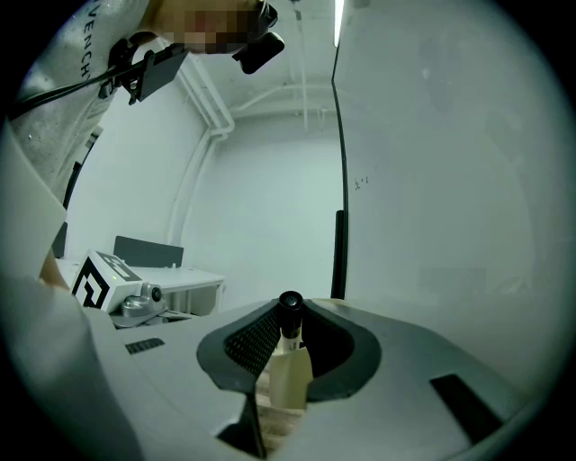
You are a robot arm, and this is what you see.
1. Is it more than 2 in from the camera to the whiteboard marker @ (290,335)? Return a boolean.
True
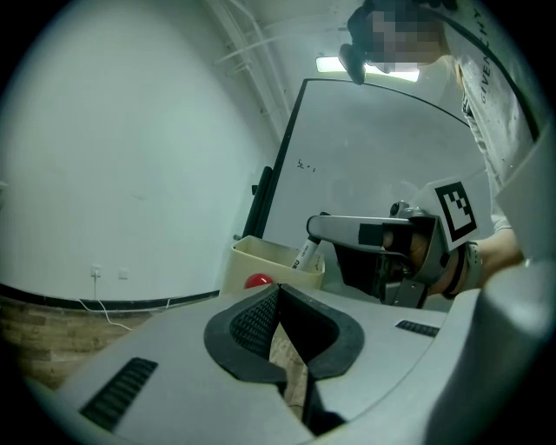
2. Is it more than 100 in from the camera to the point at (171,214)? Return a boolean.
False
